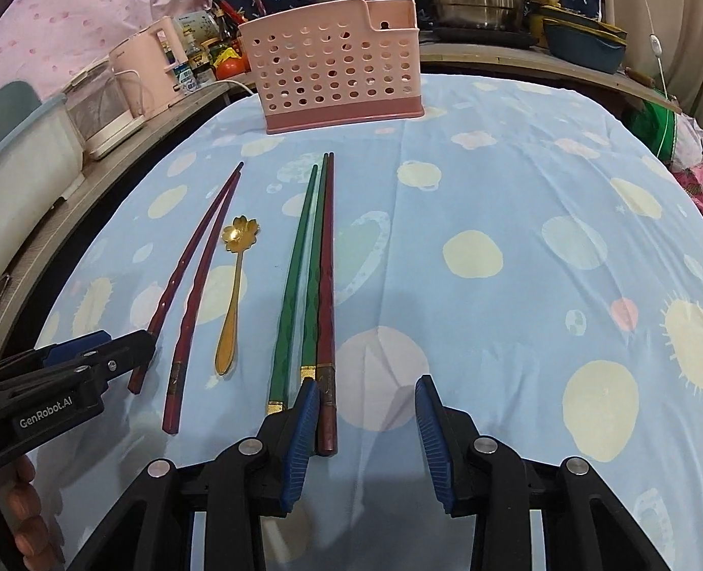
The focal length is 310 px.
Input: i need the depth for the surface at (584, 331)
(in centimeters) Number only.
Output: 12.2
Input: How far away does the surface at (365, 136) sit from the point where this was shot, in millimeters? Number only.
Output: 281
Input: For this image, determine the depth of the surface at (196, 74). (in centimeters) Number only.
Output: 71.1
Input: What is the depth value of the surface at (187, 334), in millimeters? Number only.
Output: 165
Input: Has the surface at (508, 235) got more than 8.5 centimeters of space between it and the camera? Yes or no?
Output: Yes
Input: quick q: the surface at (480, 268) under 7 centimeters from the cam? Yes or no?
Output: No
